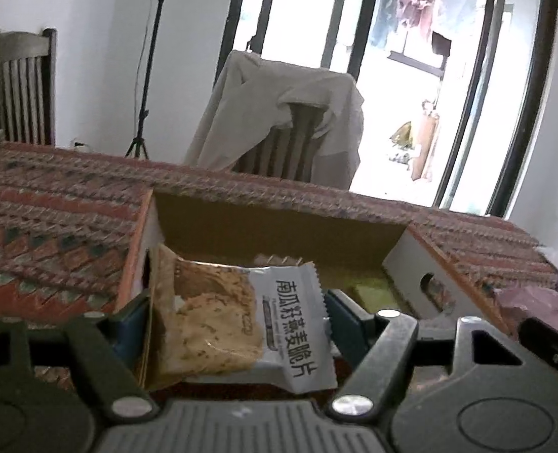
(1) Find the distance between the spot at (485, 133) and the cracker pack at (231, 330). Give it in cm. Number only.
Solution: 293.4
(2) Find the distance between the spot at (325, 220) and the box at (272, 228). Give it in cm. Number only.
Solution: 6.4
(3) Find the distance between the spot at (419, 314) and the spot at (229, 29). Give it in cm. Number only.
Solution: 179.8
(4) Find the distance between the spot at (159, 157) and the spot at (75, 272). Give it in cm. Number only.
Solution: 164.0
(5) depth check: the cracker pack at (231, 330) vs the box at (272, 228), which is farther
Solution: box
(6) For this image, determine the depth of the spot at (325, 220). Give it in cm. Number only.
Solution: 44.8
